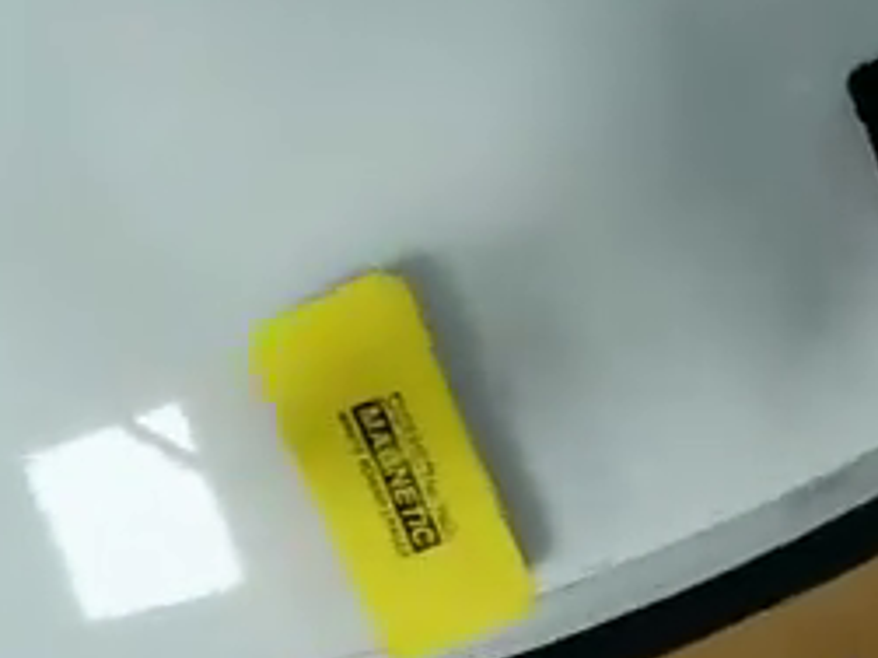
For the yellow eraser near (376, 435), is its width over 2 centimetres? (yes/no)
yes
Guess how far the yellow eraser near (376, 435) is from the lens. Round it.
20 centimetres
